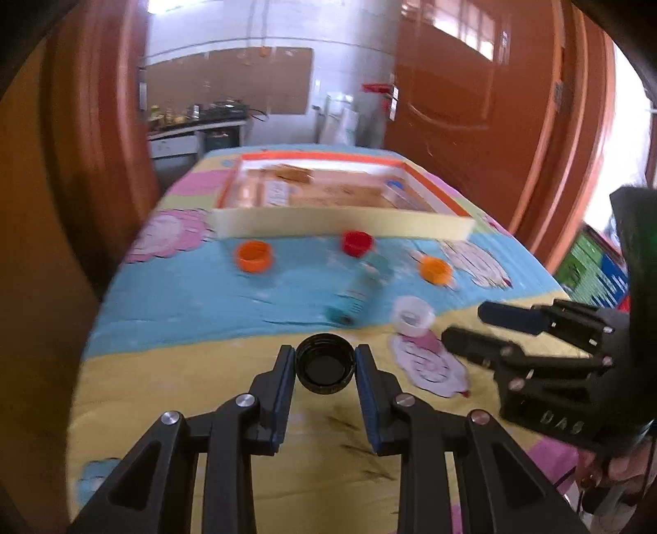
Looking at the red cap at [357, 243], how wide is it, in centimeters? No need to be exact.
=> Probably around 3 cm.
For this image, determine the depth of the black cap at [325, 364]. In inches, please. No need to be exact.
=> I'd say 5 in.
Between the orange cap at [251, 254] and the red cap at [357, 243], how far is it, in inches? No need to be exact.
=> Somewhere around 4 in.
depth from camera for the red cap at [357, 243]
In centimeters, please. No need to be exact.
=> Roughly 24 cm from the viewpoint.
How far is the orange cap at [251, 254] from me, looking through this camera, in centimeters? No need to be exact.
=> Estimated at 21 cm.
